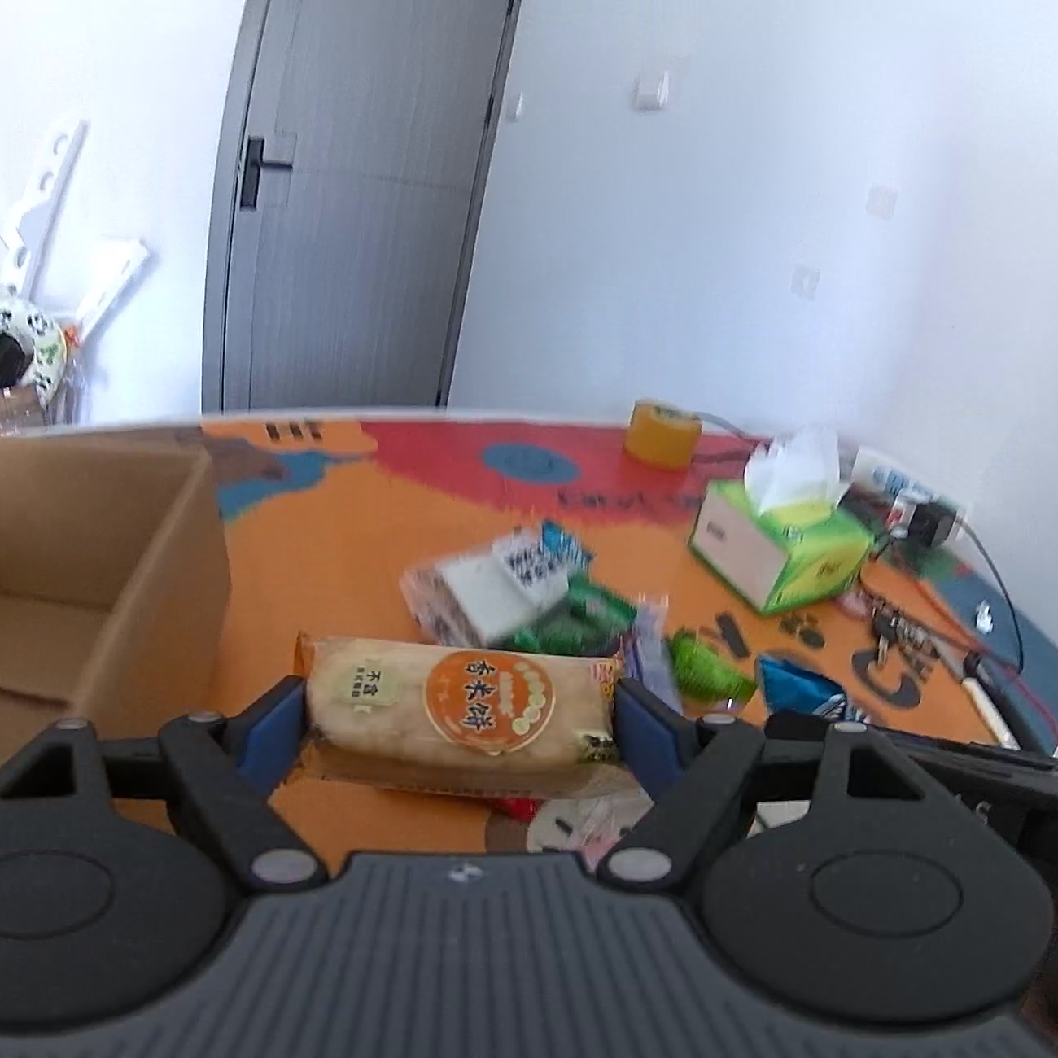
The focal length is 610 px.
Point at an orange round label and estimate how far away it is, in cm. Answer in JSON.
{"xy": [490, 699], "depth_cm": 13.6}
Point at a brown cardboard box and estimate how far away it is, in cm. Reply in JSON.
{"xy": [24, 582], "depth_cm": 26.3}
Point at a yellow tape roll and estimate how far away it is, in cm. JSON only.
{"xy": [662, 435], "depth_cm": 60.8}
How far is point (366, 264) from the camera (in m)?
1.787
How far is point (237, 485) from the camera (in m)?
0.436
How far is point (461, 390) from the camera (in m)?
2.037
